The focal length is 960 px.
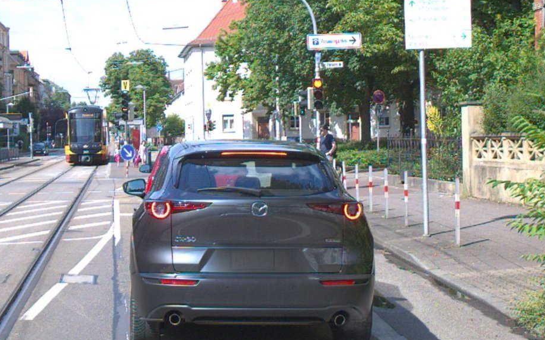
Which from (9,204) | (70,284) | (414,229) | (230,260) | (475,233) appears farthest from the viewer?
(9,204)

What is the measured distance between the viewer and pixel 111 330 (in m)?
7.76

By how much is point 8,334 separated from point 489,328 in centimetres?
405

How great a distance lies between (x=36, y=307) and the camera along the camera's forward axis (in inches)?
342

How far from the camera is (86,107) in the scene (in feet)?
186

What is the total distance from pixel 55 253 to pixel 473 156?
456 inches

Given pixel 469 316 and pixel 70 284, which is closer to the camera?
pixel 469 316

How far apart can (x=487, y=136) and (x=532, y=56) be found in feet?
8.97

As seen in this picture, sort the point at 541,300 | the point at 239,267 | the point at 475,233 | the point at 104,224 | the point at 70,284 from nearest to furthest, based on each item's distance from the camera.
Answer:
1. the point at 239,267
2. the point at 541,300
3. the point at 70,284
4. the point at 475,233
5. the point at 104,224

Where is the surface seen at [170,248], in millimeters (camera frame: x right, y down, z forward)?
(-693, 506, 6483)

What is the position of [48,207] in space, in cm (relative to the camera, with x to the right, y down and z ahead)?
(-515, 82, 2176)

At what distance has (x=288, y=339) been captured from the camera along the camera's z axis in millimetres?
7077

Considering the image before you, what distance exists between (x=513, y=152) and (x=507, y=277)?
901cm

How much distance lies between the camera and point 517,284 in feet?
34.9

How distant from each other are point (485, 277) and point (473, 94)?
39.2 feet

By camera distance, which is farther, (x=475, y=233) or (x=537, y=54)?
(x=537, y=54)

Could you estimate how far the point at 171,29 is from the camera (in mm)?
60458

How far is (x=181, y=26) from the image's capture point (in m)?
60.6

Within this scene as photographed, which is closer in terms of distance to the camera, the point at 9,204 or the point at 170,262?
the point at 170,262

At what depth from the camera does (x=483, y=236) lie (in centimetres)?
1419

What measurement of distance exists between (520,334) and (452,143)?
15.5 metres

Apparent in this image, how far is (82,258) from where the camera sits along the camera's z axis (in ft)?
40.8

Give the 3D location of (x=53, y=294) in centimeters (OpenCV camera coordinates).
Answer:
(-220, 119, 950)
